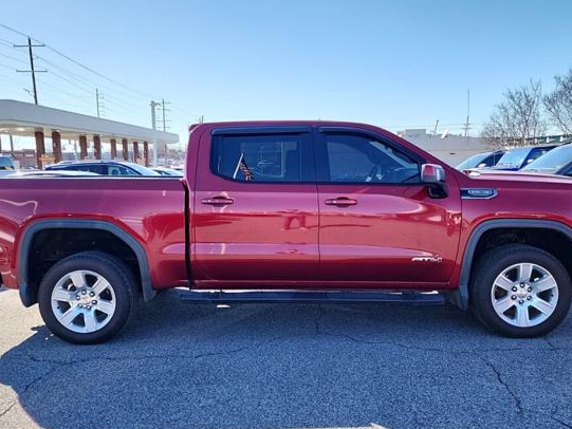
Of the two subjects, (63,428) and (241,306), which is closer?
(63,428)

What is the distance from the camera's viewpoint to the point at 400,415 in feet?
9.43

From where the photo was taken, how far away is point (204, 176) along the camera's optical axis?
3.98 metres

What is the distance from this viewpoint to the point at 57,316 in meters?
3.98

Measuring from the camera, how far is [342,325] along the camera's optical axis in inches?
174

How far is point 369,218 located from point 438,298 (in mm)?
994

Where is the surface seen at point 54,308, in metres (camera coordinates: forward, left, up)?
(3.97, 2.17, -0.87)

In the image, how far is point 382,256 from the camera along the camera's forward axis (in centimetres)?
394

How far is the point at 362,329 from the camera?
14.2ft

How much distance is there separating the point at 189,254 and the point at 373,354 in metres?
1.88

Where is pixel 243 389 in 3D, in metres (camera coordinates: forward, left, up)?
(3.20, 0.32, -1.31)

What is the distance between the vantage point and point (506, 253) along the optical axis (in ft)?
13.2

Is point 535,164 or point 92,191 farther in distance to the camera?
point 535,164

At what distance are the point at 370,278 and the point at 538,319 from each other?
1623mm

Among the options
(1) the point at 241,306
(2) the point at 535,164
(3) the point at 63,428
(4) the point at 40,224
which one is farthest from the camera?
(2) the point at 535,164

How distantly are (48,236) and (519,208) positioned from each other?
445 cm

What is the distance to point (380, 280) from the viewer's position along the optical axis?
4046 millimetres

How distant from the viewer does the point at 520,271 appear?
4.01 m

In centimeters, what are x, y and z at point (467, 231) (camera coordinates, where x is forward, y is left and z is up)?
(391, -166, -16)

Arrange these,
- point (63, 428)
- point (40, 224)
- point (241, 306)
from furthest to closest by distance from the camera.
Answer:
point (241, 306), point (40, 224), point (63, 428)

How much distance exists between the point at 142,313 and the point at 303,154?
2641mm

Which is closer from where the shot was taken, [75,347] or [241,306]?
[75,347]

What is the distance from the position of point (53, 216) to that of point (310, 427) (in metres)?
2.88
